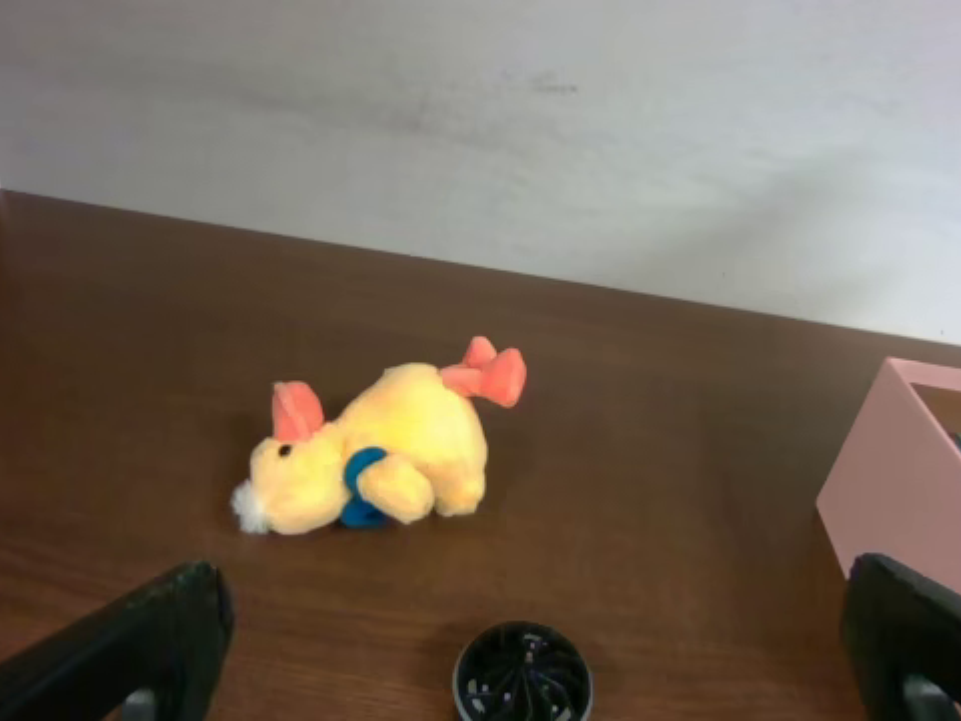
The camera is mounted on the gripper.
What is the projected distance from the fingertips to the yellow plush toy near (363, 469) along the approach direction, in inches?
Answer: 6.7 inches
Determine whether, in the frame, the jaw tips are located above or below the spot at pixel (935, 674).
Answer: above
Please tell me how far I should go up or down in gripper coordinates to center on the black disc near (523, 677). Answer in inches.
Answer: 5.2 inches down
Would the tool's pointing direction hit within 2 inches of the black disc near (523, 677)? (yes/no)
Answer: no
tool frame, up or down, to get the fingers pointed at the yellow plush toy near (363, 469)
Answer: down
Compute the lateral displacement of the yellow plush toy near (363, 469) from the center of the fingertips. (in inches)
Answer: 3.2 inches to the left
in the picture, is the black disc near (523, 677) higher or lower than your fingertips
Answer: lower
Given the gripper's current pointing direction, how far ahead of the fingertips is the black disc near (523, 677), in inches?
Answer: 3.4 inches
